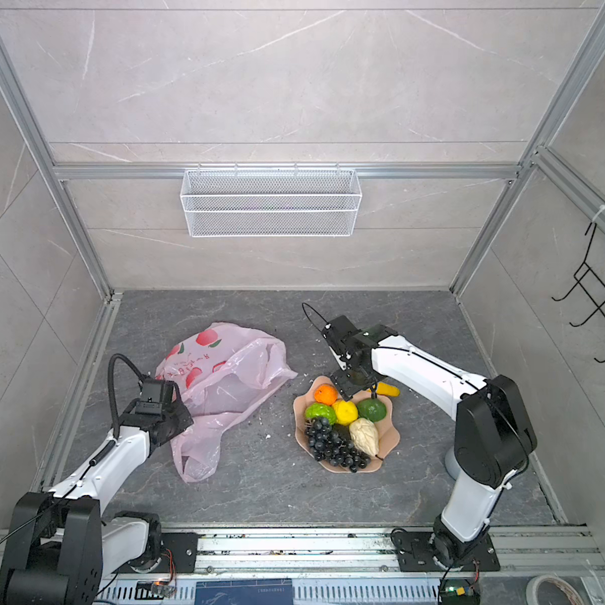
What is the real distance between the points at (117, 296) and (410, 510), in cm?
105.4
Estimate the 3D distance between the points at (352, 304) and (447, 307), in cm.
30.9
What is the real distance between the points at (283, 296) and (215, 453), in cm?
58.1
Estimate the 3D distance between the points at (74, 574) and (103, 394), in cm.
63.6
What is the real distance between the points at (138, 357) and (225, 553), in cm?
56.1
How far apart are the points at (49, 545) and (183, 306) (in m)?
0.797
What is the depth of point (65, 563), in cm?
40.6
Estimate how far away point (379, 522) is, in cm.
79.5
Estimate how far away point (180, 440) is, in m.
0.827
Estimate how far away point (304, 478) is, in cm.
84.9
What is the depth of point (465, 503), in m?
0.592
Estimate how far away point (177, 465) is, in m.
0.796
